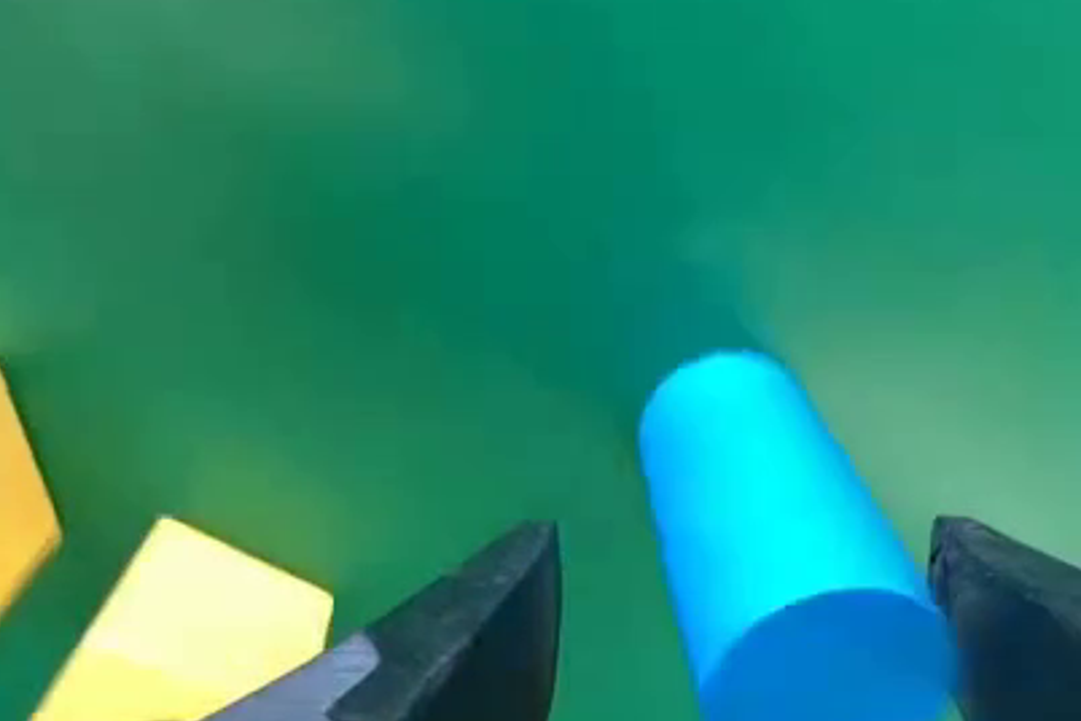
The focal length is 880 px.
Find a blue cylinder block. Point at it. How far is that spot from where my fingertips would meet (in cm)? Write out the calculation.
Where the fingertips would meet: pixel (758, 558), depth ~ 10.9 cm
Blue cylinder block: pixel (770, 563), depth ~ 9.3 cm
Ahead = object depth - fingertip depth = 9.3 - 10.9 = -1.6 cm
Right of the fingertips ~ 0.0 cm
Down from the fingertips ~ -0.2 cm
Straight-line distance = sqrt(ahead**2 + right**2 + down**2) = sqrt((-1.6)**2 + 0.0**2 + (-0.2)**2) = 1.6 cm
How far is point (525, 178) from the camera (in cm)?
12.4
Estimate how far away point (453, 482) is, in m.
0.14
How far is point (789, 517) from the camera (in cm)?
9.9
